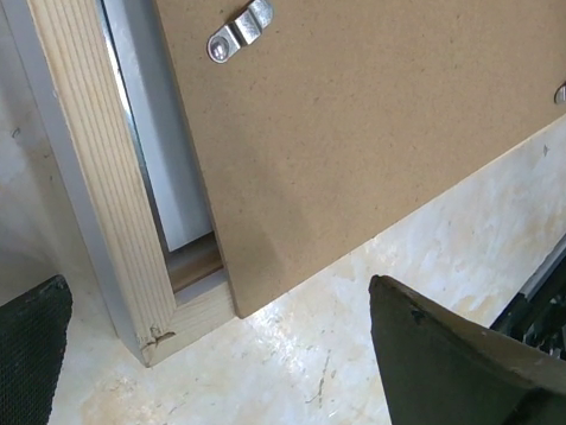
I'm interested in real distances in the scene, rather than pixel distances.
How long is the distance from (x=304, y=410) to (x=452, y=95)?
152 mm

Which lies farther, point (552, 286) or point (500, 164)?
point (552, 286)

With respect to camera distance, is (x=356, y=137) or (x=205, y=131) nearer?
(x=205, y=131)

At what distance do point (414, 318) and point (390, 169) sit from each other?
85mm

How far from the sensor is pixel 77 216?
0.459 feet

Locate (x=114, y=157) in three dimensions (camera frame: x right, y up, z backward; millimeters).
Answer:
(-42, 14, -124)

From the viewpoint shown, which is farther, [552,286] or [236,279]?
[552,286]

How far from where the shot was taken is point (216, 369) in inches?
7.76

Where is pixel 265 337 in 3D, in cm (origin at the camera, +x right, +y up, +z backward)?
(-0.8, -5.1, -21.0)

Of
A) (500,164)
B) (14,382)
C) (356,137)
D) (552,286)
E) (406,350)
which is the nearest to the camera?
(14,382)

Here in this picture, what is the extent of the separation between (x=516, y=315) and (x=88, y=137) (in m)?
0.33

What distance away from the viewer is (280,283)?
172mm

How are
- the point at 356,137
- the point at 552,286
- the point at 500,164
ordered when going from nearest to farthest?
the point at 356,137 → the point at 500,164 → the point at 552,286

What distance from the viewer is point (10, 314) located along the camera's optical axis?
0.338 feet

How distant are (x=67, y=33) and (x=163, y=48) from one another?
0.109ft

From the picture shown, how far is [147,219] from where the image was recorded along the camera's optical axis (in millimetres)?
135

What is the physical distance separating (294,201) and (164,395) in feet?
0.28

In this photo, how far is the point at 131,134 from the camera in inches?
5.02

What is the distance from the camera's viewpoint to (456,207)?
278mm

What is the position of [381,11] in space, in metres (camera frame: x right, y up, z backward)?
(0.031, 0.064, -0.170)

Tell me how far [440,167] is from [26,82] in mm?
157

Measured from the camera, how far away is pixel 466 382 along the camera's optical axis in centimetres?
9.6

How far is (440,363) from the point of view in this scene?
10.5 centimetres
